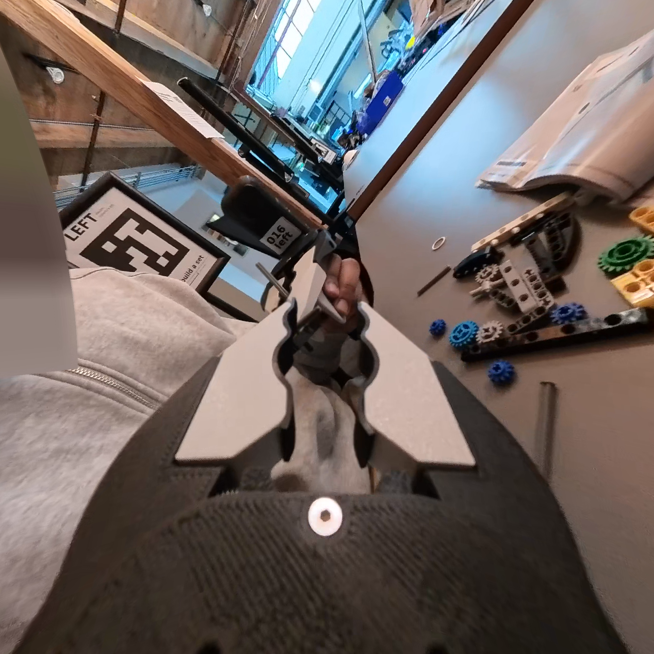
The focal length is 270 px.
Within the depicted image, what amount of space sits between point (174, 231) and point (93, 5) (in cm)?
345.2

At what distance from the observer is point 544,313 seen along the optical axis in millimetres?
150

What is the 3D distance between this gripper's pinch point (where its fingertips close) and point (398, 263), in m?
0.242

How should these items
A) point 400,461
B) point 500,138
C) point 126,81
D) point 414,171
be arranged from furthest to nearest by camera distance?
1. point 126,81
2. point 414,171
3. point 500,138
4. point 400,461

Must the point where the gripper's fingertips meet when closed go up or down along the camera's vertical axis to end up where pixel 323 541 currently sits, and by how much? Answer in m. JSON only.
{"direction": "down", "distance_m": 0.051}

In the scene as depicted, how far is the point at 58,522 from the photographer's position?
0.143 m

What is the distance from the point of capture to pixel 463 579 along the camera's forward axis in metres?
0.043

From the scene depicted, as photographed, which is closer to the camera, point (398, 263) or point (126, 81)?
point (398, 263)

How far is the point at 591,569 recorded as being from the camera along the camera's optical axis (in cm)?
9.4

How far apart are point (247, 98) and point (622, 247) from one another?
21.003 ft

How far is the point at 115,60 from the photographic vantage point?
1.484m

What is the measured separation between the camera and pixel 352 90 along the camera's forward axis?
15.993ft

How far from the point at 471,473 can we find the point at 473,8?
4.744ft

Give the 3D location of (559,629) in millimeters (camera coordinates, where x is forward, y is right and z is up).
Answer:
(38, 32, -42)

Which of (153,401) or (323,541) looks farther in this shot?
(153,401)

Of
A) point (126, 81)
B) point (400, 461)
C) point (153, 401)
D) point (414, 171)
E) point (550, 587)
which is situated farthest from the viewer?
point (126, 81)

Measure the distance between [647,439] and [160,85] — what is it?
2.360 meters

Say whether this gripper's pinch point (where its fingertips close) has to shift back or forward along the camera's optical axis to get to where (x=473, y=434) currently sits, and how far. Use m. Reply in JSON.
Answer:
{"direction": "back", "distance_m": 0.084}

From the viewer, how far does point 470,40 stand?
66.5 cm

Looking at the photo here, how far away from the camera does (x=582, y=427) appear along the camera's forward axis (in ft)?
0.381

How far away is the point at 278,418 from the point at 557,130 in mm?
324

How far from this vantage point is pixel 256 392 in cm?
8.0

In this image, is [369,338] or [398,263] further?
[398,263]

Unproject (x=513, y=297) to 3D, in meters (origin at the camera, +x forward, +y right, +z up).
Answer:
(0.182, 0.123, 0.020)

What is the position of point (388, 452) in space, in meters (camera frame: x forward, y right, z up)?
(0.068, 0.015, -0.031)

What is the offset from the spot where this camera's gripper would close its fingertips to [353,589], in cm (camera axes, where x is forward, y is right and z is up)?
(-11.1, 0.4, -5.4)

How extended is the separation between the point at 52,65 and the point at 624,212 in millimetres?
4143
